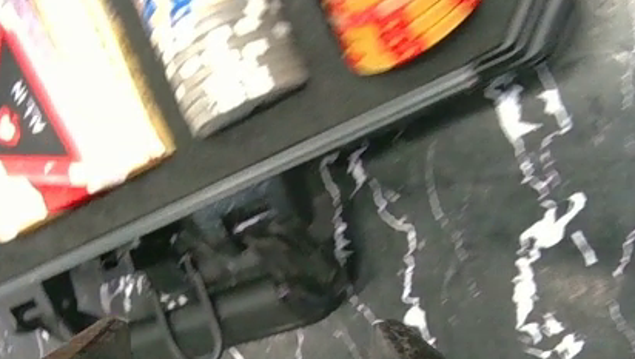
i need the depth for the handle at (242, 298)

The camera is 24.7 cm from the handle at (242, 298).

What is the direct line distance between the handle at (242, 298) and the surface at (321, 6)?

Straight line: 11.3 cm.

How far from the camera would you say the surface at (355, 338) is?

I'd say 25.7 cm.

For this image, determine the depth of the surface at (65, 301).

The camera is 26.4 cm from the surface at (65, 301).

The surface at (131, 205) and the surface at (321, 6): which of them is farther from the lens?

The surface at (131, 205), it's more distant.

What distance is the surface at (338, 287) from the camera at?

The camera is 24.8 cm from the surface at (338, 287).

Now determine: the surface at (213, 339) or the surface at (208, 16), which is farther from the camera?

The surface at (213, 339), it's more distant.

